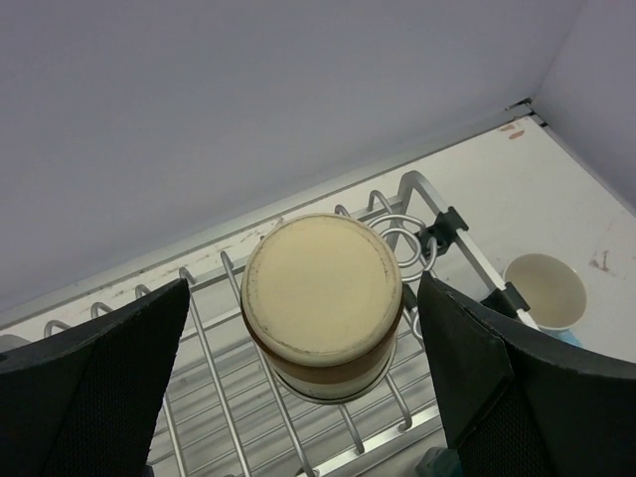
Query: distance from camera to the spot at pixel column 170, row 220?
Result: 51.7 centimetres
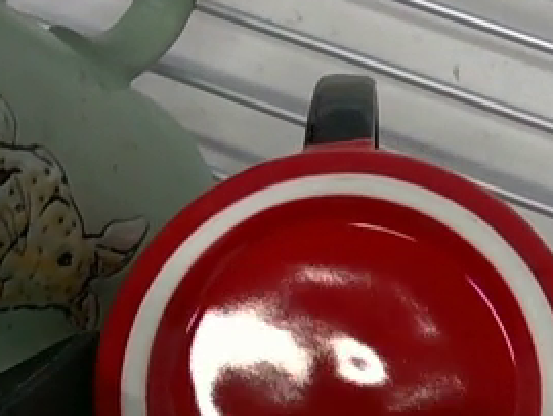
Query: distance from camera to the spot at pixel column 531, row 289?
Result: 12.1 centimetres
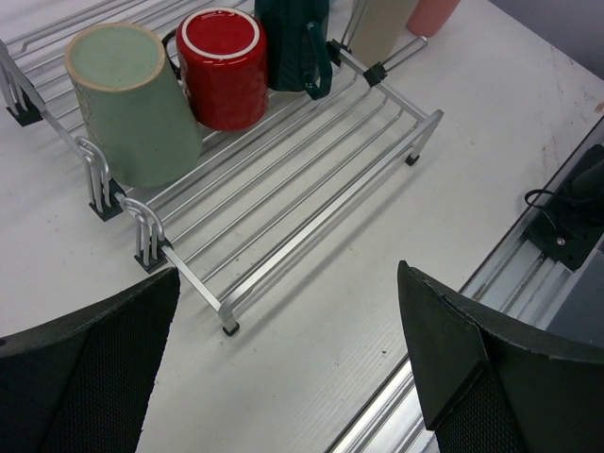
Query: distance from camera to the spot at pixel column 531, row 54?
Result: 58.3 centimetres
